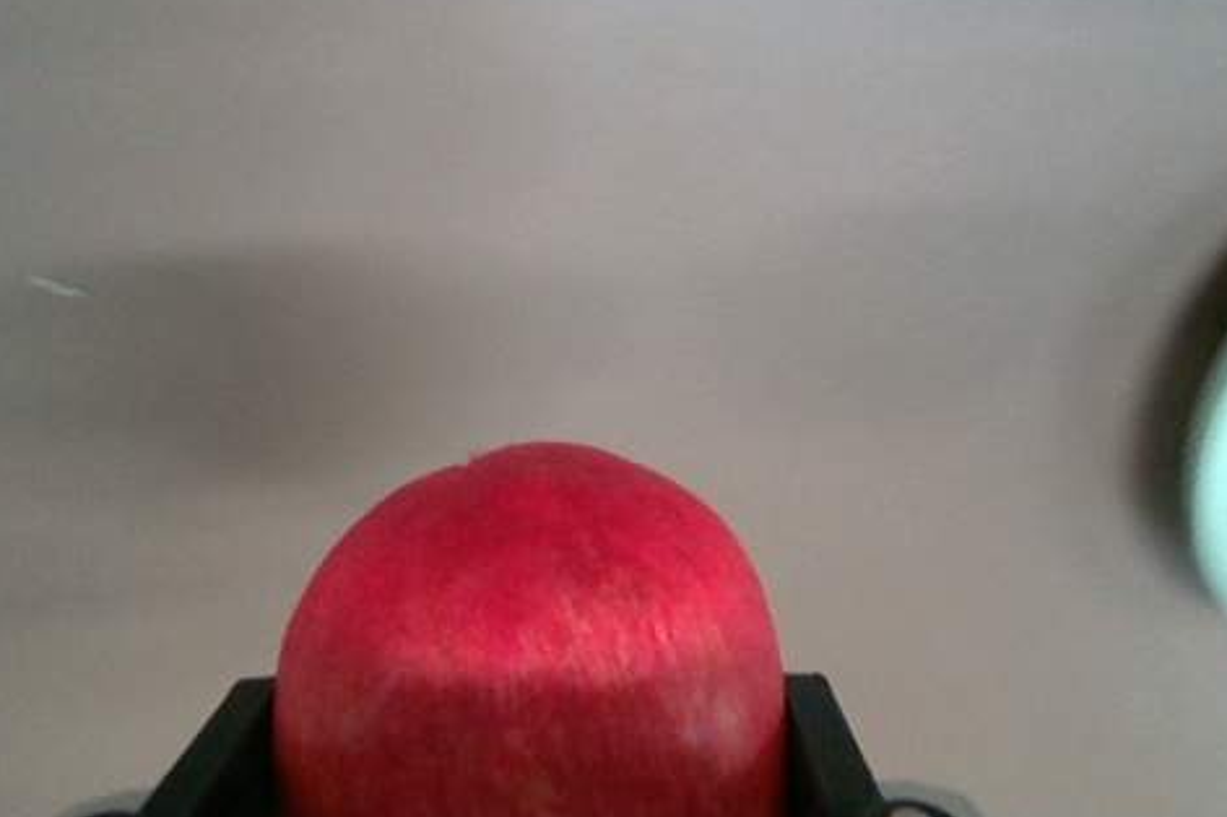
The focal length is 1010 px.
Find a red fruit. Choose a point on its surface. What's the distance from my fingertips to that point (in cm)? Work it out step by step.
Where the fingertips would meet: at (533, 709), depth ≈ 16.4 cm
Red fruit: at (531, 677), depth ≈ 11.7 cm
Ahead = object depth - fingertip depth = 11.7 - 16.4 = -4.7 cm
Right of the fingertips ≈ 0.3 cm
Down from the fingertips ≈ -2.1 cm
Distance = √(ahead² + right² + down²) = √((-4.7)² + 0.3² + (-2.1)²) = 5.2 cm
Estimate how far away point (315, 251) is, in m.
0.292
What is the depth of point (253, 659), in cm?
34.8
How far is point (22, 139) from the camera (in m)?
0.267
